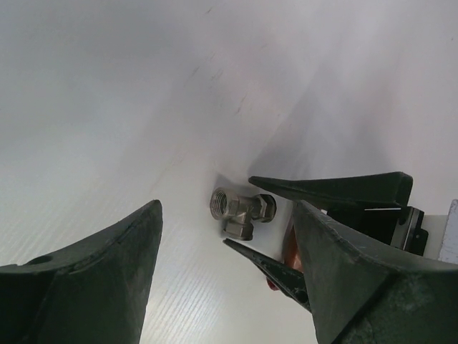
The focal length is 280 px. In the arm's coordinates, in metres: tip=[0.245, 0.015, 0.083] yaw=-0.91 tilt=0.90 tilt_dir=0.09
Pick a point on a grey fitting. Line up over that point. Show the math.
Grey fitting: at (236, 209)
Spot straight below the gripper: (172, 185)
Gap right in the image ≈ 0.043 m
Gap up in the image ≈ -0.022 m
Image right, in the arm's axes = (cos(yaw), sin(yaw)) = (cos(-0.91), sin(-0.91)) = (0.614, -0.790)
Image up, in the arm's axes = (-sin(yaw), cos(yaw)) = (0.790, 0.614)
Move = gap right · image right + gap up · image up = 0.043 · (0.614, -0.790) + (-0.022) · (0.790, 0.614) = (0.009, -0.047) m
Target = tip + move = (0.245, 0.015) + (0.009, -0.047) = (0.254, -0.032) m
Length of the move = √(0.009² + (-0.047)²) = 0.048 m
Lined up to begin with (within 0.02 m)? 0.048 ≥ 0.02, so no
